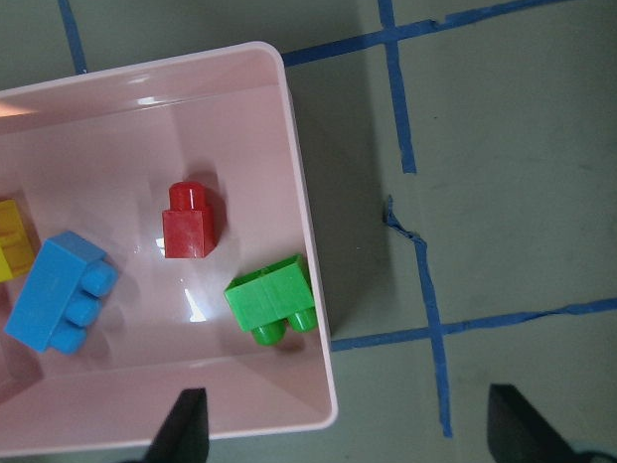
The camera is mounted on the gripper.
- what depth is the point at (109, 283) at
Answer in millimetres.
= 395
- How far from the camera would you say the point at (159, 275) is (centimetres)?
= 41.8
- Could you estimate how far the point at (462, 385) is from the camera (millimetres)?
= 428
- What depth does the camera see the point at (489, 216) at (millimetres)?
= 391
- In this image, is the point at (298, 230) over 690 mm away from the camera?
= No
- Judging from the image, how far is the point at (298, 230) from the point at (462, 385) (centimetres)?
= 21.2
